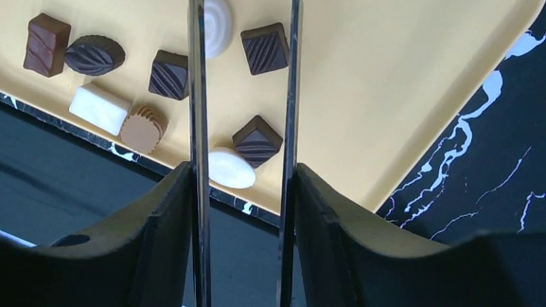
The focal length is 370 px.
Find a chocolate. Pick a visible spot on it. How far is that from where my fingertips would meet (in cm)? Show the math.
Where the fingertips would meet: pixel (242, 171), depth ≈ 14.9 cm
Chocolate: pixel (48, 33), depth ≈ 22.7 cm
Ahead = object depth - fingertip depth = 22.7 - 14.9 = 7.8 cm
Right of the fingertips ≈ -12.1 cm
Down from the fingertips ≈ -7.5 cm
Distance = √(ahead² + right² + down²) = √(7.8² + (-12.1)² + (-7.5)²) = 16.2 cm
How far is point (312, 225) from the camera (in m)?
0.10
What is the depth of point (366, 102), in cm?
24.3
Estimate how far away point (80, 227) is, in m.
0.32
